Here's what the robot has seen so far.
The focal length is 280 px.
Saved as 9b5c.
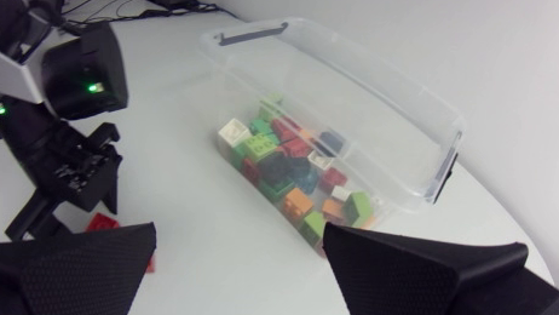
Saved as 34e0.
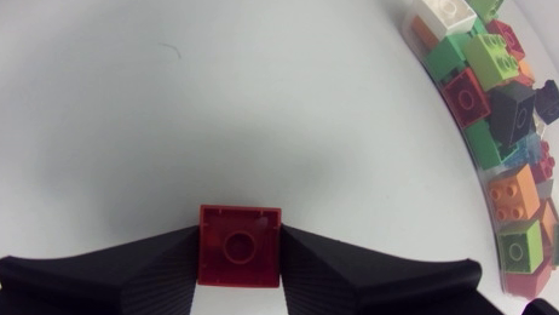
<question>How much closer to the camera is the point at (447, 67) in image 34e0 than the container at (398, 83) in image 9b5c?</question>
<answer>16 centimetres.</answer>
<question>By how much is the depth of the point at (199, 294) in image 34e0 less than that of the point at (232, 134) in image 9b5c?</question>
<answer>24 centimetres.</answer>
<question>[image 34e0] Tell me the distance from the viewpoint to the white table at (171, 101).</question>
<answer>Roughly 14 centimetres.</answer>
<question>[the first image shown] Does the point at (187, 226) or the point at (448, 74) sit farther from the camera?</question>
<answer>The point at (448, 74).</answer>
